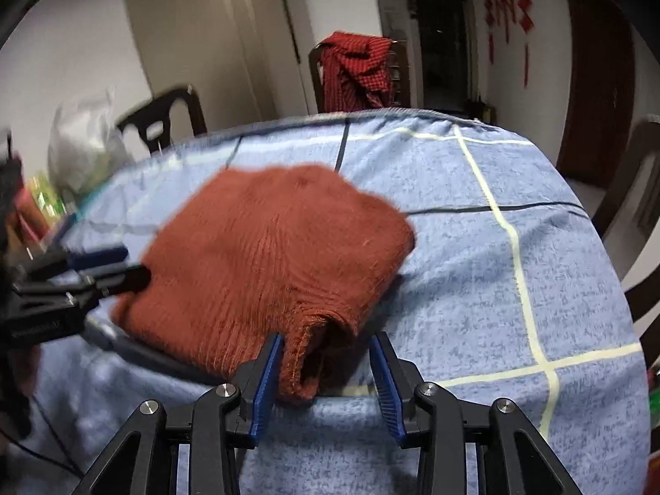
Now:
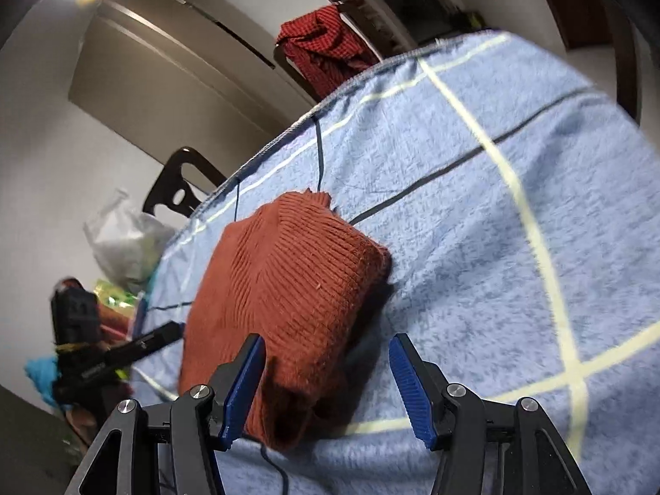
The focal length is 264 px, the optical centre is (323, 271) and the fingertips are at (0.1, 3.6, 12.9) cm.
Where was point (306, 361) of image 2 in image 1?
[356, 302]
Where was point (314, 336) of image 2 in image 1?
[363, 282]
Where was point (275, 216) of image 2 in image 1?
[299, 177]
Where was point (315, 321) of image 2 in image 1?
[365, 268]
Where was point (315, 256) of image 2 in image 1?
[357, 219]
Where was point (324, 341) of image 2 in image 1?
[372, 289]
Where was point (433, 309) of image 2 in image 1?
[441, 301]
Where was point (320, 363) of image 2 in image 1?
[365, 307]
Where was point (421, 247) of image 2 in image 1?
[432, 255]
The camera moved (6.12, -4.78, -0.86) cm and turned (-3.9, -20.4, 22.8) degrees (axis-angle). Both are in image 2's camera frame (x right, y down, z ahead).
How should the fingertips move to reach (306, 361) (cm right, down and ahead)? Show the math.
In image 1: (356, 302)
Lens distortion: small
With the camera's turn undone = (356, 302) rotated by (3.9, 20.4, -22.8) degrees = (465, 250)
Parallax in x = 465 − 306 = 159 px
Pixels from centre = 465 − 323 = 142 px
Depth = (focal length × move right − pixels from centre × move ahead) ÷ parallax = (264 × 6.12 − 142 × (-0.86)) ÷ 159 = (1615.68 − (-122.12)) ÷ 159 = 1737.8 ÷ 159 = 10.9 cm
Right of the camera ≈ -0.7 cm
Down from the camera ≈ 3.9 cm
From the fingertips = (right, down, depth) − fingertips = (-0.7, 3.9, 10.9) − (0.1, 3.6, 12.9) = (-0.8, 0.3, -2.0) cm
Would the fingertips close on that exact spot? yes
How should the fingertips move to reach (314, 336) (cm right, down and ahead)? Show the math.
In image 1: (363, 282)
Lens distortion: small
With the camera's turn undone = (363, 282) rotated by (3.9, 20.4, -22.8) degrees = (464, 226)
Parallax in x = 464 − 314 = 150 px
Pixels from centre = 464 − 323 = 141 px
Depth = (focal length × move right − pixels from centre × move ahead) ÷ parallax = (264 × 6.12 − 141 × (-0.86)) ÷ 150 = (1615.68 − (-121.26)) ÷ 150 = 1736.94 ÷ 150 = 11.6 cm
Right of the camera = (x − centre x) × depth ÷ focal length = (314 − 323) × 11.6 ÷ 264 = -0.4 cm
Down from the camera = (y − centre y) × depth ÷ focal length = (336 − 271) × 11.6 ÷ 264 = 2.9 cm
From the fingertips = (right, down, depth) − fingertips = (-0.4, 2.9, 11.6) − (0.1, 3.6, 12.9) = (-0.5, -0.7, -1.3) cm
Would the fingertips close on that exact spot? maybe
